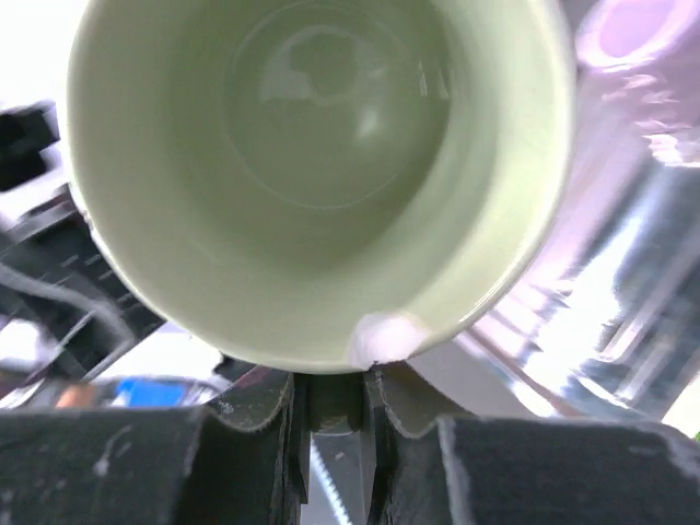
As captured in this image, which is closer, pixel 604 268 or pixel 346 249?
pixel 346 249

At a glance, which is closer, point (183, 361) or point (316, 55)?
point (316, 55)

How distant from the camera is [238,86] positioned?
142mm

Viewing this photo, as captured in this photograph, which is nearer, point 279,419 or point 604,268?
point 279,419

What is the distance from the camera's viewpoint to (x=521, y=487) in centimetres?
3.1

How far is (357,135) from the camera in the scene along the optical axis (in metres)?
0.15

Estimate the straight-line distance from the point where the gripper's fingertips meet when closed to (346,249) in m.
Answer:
0.03

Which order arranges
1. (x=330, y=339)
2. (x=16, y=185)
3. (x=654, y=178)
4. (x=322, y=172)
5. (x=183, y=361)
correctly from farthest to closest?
(x=183, y=361), (x=654, y=178), (x=16, y=185), (x=322, y=172), (x=330, y=339)

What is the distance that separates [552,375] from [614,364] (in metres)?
0.05

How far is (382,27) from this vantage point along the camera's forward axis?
136 millimetres

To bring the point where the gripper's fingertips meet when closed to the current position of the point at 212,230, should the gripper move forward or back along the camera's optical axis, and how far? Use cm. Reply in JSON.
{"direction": "back", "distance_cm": 2.1}

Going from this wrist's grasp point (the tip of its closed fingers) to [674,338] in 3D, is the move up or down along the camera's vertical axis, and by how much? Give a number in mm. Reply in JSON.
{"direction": "down", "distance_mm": 30}

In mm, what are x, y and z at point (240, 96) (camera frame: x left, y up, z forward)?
(37, 57, 143)

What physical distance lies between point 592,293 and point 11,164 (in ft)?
1.37

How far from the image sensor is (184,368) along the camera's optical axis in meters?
0.55

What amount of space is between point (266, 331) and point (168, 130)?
0.212 ft

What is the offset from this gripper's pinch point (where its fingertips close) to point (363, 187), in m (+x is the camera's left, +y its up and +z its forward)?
(-0.009, 0.049, 0.008)

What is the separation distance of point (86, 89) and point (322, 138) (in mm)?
80

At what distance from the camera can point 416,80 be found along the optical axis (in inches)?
5.55

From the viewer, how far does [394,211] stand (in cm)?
14.5

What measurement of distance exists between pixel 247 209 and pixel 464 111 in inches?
2.96

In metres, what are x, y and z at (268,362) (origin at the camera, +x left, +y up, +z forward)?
(0.019, -0.023, 0.101)

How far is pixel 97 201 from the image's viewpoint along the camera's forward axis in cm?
9.4

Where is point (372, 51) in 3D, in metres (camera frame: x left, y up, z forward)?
(-0.008, 0.071, 0.142)

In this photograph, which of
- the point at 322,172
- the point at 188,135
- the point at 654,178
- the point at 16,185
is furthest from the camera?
the point at 654,178

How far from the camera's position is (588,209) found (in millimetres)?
370

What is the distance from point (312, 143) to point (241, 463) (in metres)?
0.13
